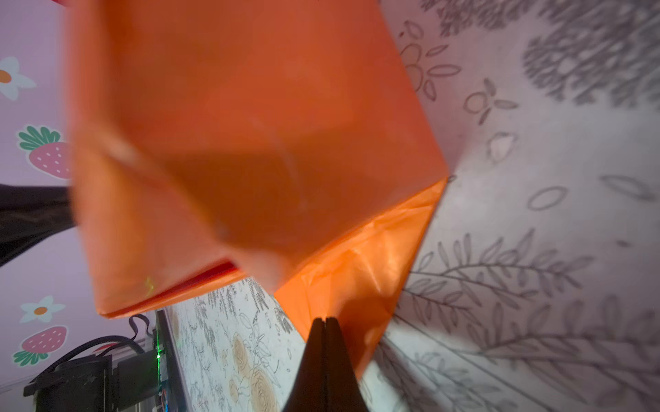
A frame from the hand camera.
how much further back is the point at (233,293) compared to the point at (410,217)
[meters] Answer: roughly 0.119 metres
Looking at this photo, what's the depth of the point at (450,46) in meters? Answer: roughly 0.071 metres
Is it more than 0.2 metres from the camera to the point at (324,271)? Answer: no
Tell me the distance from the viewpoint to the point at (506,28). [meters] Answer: roughly 0.061 metres
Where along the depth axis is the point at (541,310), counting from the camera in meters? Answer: roughly 0.057 metres
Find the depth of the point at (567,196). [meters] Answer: roughly 0.053 metres
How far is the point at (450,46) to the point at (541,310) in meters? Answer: roughly 0.073 metres
